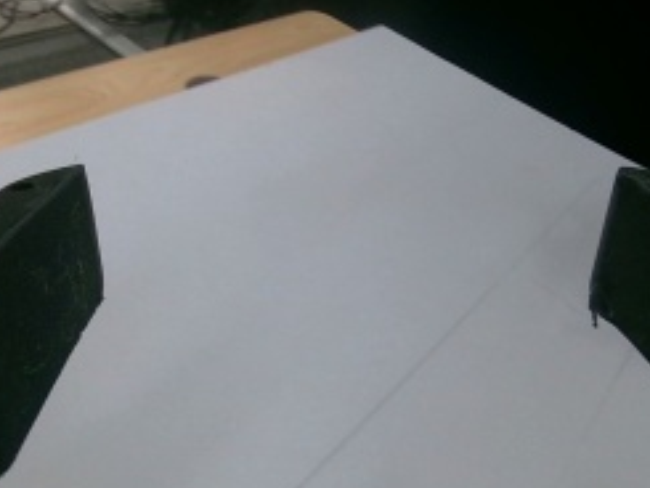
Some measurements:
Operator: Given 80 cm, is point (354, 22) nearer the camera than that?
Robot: No.
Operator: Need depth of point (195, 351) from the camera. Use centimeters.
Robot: The range from the camera to point (195, 351) is 30.3 cm.
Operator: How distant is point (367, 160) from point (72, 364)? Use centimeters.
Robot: The distance separating point (72, 364) and point (367, 160) is roughly 28.1 cm.
